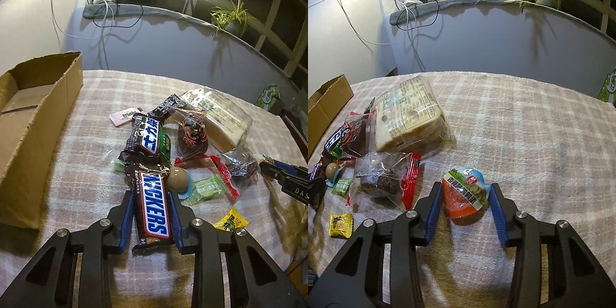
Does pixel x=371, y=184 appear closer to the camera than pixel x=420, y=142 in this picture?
yes
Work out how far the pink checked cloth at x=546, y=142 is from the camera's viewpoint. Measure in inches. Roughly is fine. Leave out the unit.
6
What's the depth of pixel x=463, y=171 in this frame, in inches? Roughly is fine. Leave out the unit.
5
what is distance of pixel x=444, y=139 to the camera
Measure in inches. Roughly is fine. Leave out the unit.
6
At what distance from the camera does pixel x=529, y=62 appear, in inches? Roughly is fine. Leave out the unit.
20
